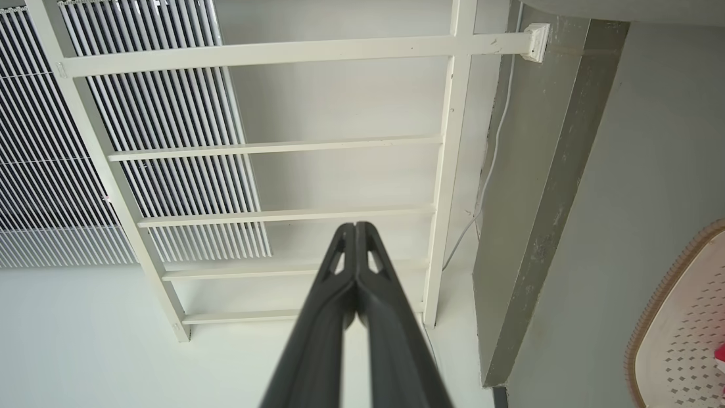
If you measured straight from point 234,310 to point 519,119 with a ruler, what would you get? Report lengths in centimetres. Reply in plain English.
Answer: The estimated distance from point 519,119 to point 234,310 is 101.5 cm.
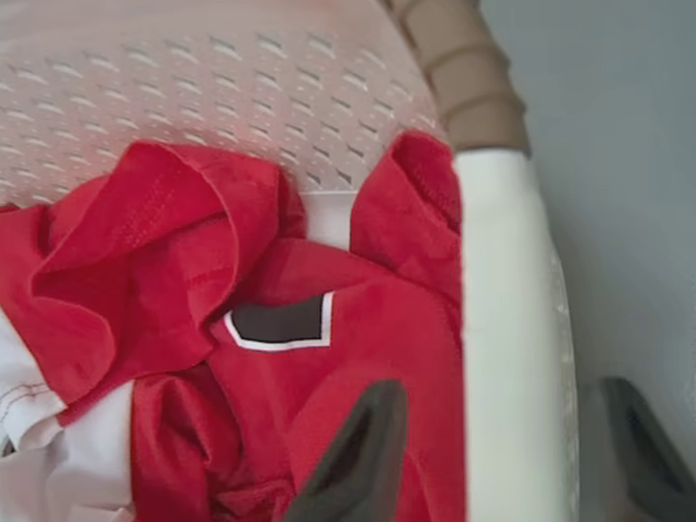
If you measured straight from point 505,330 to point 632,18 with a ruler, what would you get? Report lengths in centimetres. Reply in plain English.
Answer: The estimated distance from point 632,18 to point 505,330 is 18.3 cm.
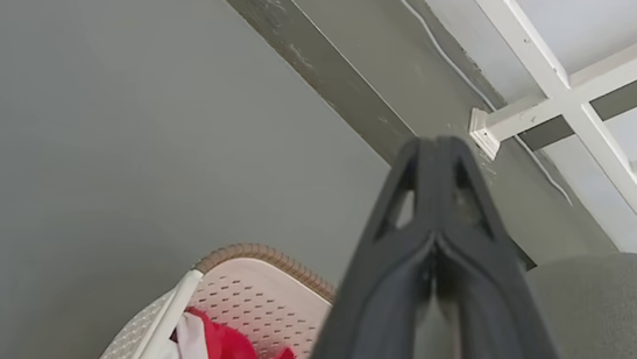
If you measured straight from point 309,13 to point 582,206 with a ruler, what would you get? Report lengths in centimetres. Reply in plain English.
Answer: The estimated distance from point 582,206 to point 309,13 is 81.2 cm.
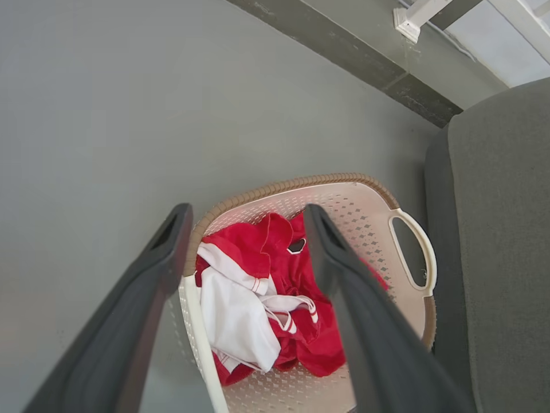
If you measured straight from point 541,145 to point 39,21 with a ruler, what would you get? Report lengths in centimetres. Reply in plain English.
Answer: The estimated distance from point 39,21 to point 541,145 is 71.4 cm.
